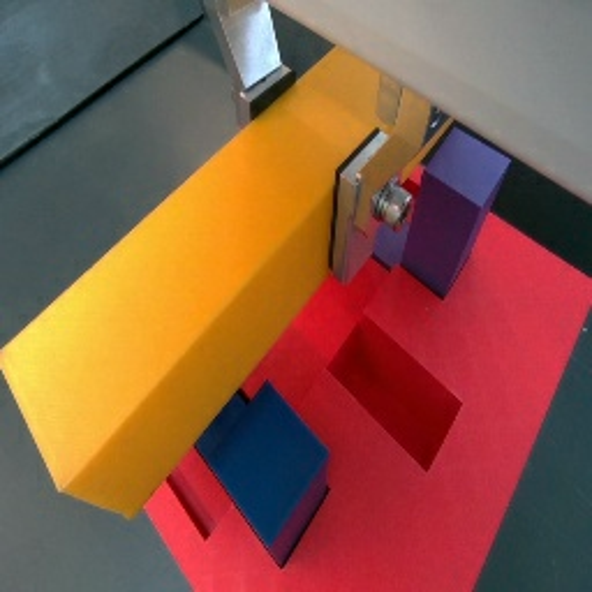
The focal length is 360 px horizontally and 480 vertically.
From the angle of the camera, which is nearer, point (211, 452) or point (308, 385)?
point (211, 452)

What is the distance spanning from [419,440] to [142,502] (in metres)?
0.167

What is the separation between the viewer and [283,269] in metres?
0.109

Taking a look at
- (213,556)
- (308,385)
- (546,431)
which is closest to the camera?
(213,556)

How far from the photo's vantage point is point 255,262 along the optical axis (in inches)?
3.91

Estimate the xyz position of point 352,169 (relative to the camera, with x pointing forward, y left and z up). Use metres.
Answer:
(0.107, -0.019, 0.028)

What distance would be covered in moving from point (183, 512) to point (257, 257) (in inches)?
4.50

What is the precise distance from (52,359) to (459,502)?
0.165 meters

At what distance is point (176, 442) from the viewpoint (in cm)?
10.6

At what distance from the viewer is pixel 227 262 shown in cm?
9.9

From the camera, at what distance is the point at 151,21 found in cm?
41.6

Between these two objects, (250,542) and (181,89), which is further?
(181,89)

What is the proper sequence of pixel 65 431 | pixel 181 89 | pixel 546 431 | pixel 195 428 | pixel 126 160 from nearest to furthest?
pixel 65 431
pixel 195 428
pixel 546 431
pixel 126 160
pixel 181 89

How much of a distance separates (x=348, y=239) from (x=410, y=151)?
1.09 inches

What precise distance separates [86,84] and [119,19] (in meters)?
0.068

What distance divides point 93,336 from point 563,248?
31.6cm

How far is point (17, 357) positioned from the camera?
0.090 meters

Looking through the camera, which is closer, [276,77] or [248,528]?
[276,77]

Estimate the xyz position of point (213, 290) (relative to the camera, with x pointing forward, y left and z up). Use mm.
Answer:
(96, 20, 1)

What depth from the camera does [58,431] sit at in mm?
81

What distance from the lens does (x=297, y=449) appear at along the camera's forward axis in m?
0.121

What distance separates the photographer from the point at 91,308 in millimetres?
95

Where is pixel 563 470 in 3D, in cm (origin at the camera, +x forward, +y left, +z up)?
(21.7, -16.6, -8.0)
